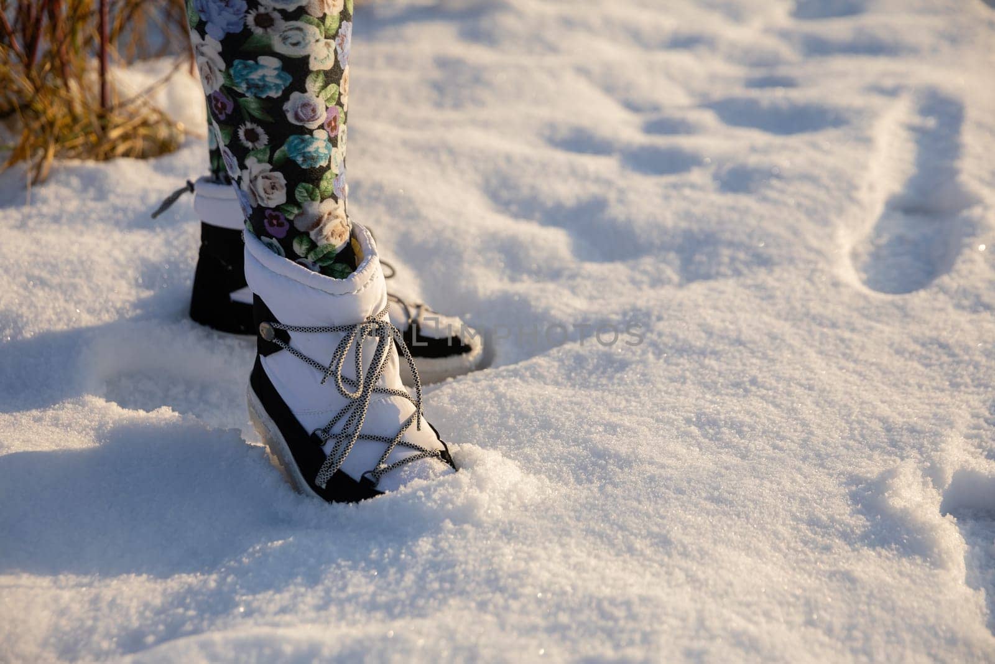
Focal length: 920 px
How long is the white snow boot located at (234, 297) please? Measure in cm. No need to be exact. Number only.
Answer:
30
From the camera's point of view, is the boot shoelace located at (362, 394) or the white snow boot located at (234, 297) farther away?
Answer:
white snow boot
